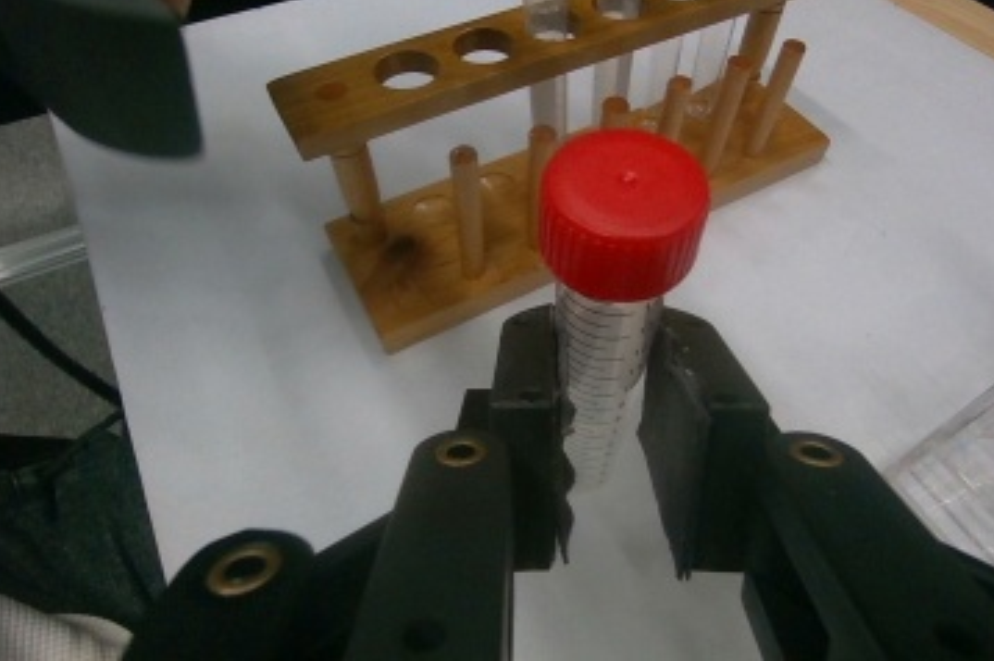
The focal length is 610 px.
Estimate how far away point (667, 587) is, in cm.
19.4
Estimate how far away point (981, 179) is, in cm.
30.8
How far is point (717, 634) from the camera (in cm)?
18.6
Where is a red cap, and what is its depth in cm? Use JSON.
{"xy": [623, 184], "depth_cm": 5.9}
